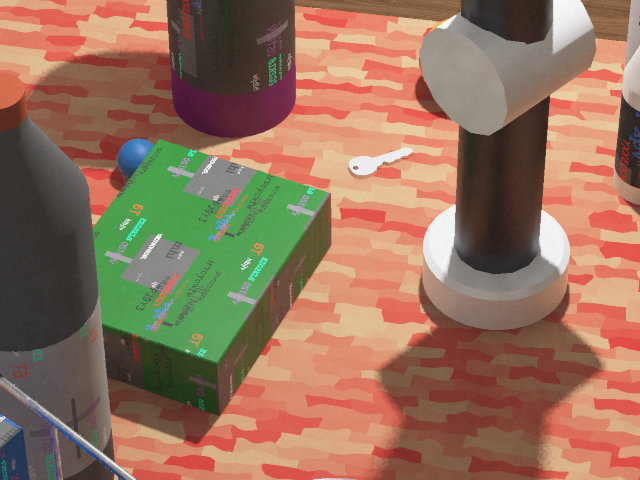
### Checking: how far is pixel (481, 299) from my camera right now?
Approximately 1.65 m.

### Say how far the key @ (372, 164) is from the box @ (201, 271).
Approximately 0.19 m.

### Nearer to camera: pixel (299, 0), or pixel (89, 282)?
Pixel (89, 282).

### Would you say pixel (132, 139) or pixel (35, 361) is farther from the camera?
Pixel (132, 139).

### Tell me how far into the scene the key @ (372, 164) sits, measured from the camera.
Approximately 1.78 m.

